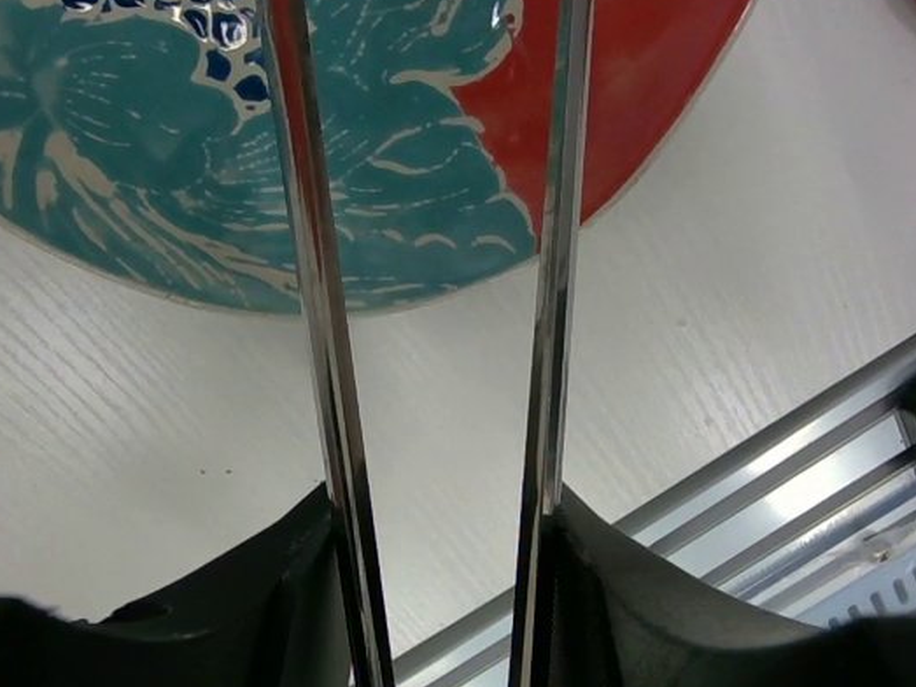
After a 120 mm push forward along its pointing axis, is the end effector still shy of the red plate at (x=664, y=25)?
No

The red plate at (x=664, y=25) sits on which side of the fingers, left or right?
Right

